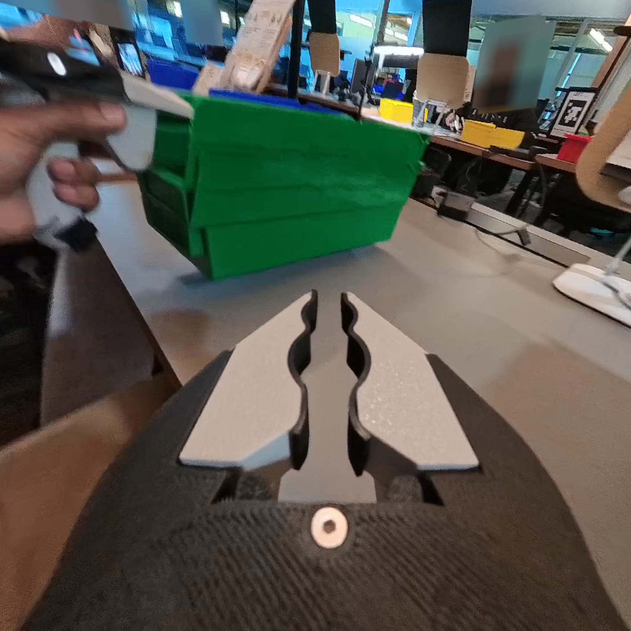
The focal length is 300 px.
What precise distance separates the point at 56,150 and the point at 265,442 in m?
0.263

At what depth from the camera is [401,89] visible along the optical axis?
4.432 m

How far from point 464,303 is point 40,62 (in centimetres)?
39.7

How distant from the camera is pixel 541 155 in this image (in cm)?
140.0

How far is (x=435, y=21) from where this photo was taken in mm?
1552

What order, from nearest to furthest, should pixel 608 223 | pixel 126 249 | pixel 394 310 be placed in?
pixel 394 310
pixel 126 249
pixel 608 223

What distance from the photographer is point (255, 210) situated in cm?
24.9

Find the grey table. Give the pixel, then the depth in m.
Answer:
(476, 330), 0.309 m

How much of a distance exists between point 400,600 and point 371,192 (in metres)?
0.334

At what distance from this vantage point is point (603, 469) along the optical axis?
200 mm

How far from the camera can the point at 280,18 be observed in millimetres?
903

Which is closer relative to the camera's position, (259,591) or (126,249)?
(259,591)

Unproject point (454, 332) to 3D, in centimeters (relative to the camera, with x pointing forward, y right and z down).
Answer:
(30.2, 14.4, 1.8)

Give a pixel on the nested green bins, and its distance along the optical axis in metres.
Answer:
[283,194], 0.257 metres

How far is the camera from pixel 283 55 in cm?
371.6

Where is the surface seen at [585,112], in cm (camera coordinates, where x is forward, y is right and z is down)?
(194.5, 182.1, -136.4)

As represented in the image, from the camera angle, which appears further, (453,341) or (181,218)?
(453,341)

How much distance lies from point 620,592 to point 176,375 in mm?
287

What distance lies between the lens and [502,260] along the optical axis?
1.523 feet
